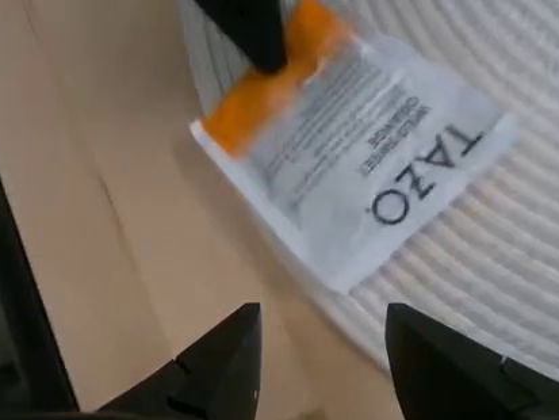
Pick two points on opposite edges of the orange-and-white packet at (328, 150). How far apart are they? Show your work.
True size ≈ 6.9 cm
Edge pixels: (261, 217), (422, 57)
Size in pixels = √((422 - 261)² + (217 - 57)²) = 227 px
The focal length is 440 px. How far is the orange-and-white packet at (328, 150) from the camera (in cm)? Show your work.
Depth = focal length × true size / size in pixels = 440 × 6.9 / 227 = 13.4 cm
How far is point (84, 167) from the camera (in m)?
0.175
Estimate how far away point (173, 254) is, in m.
0.158
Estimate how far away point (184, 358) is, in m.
0.074
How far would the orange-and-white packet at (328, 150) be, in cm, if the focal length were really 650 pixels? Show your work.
Depth = focal length × true size / size in pixels = 650 × 6.9 / 227 = 19.8 cm
